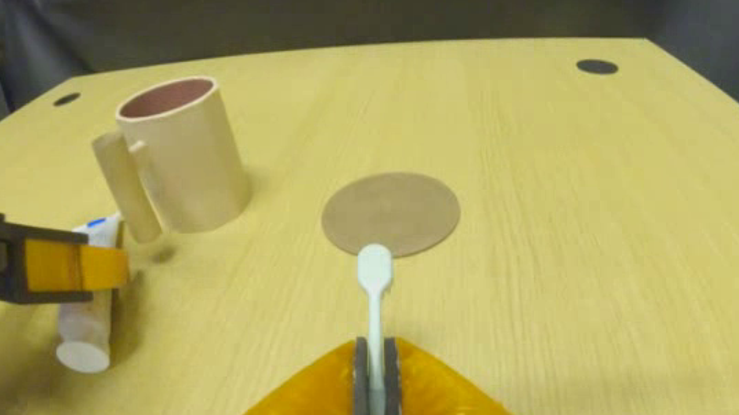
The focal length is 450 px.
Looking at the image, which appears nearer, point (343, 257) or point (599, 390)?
point (599, 390)

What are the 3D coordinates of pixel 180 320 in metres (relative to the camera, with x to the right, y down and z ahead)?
(-0.107, 0.077, 0.229)

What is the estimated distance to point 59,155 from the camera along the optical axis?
45.5cm

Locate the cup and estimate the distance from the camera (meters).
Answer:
[180,155], 0.262 meters

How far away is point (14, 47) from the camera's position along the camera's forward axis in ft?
2.33

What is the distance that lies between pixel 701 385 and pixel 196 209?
317mm

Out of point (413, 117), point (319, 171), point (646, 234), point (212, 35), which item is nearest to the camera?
point (646, 234)

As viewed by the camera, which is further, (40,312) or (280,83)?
(280,83)

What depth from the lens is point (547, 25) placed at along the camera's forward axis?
1.925 feet

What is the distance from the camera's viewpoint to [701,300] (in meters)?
0.18

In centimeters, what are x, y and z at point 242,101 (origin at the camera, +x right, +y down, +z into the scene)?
(-15.8, -14.5, 51.2)

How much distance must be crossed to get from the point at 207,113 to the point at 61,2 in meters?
0.78

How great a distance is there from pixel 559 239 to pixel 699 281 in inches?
3.65

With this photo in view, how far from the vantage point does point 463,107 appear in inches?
16.52

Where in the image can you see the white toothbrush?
(375, 300)

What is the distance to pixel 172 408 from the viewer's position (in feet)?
0.59

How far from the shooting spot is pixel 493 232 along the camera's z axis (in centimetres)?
26.3

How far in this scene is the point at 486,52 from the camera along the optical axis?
568 millimetres

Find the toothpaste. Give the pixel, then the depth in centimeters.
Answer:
(88, 320), 19.5 centimeters

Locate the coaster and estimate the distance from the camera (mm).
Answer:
[391,213], 292 mm

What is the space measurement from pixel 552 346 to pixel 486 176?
163 millimetres
